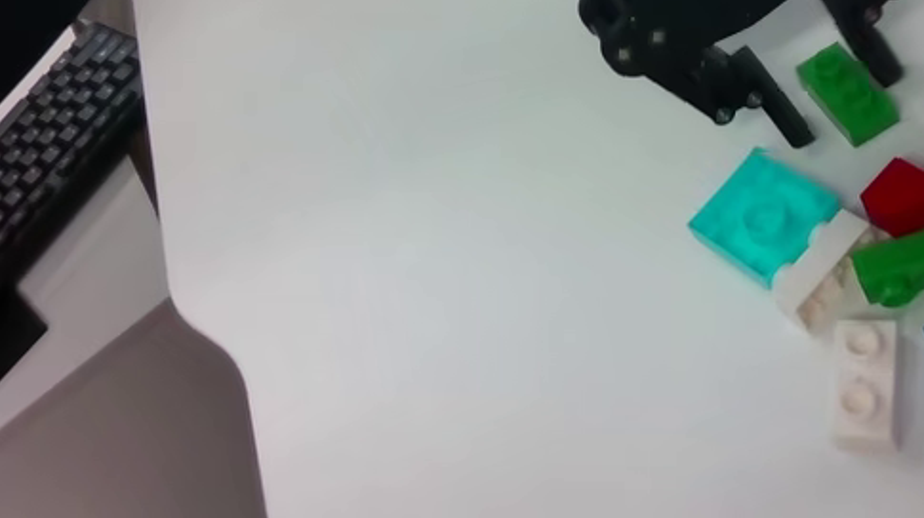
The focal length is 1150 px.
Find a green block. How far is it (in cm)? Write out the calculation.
Position in the image: (841, 84)
Opposite edges: (815, 55), (881, 132)
Size in pixels = sqrt((881 - 815)^2 + (132 - 55)^2) = 101 px
Actual size: about 3.2 cm
Distance = focal length * actual size / size in pixels = 1150 * 3.2 / 101 = 36.4 cm
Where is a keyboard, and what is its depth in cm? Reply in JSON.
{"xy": [65, 132], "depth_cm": 82.8}
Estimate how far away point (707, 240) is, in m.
0.336
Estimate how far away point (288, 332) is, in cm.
39.9
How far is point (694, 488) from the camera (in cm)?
30.8
